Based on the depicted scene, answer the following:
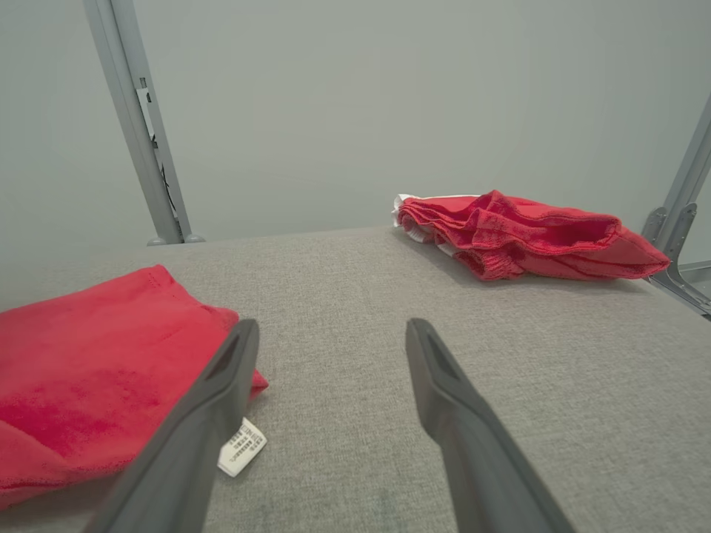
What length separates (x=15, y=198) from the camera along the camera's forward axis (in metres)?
0.594

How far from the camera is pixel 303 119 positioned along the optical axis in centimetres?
62.9

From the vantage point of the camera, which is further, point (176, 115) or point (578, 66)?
point (578, 66)

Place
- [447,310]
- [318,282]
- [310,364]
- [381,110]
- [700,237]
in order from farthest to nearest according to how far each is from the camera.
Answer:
[700,237], [381,110], [318,282], [447,310], [310,364]

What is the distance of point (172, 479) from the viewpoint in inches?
2.21

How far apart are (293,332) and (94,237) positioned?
0.637 m

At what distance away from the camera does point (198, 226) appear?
2.251ft

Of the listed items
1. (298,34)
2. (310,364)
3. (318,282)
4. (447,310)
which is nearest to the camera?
(310,364)

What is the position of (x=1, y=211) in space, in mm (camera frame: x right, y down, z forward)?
(-631, -102, 597)

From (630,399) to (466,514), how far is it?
174 mm

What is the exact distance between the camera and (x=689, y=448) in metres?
0.164

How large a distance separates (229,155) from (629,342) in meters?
0.609

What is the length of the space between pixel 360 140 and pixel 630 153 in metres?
0.528

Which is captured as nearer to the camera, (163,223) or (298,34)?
(298,34)

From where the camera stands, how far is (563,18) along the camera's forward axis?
2.031 feet

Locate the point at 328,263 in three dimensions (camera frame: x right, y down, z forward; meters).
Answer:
(-0.024, -0.002, 0.312)

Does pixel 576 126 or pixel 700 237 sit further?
pixel 700 237

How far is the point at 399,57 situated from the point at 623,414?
0.592 meters

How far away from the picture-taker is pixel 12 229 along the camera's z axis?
2.017 feet

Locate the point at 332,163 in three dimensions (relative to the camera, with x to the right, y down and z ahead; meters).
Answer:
(-0.044, -0.184, 0.672)

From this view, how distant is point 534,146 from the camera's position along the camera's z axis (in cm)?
71.4

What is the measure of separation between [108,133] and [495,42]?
642 mm

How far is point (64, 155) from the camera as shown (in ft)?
1.911
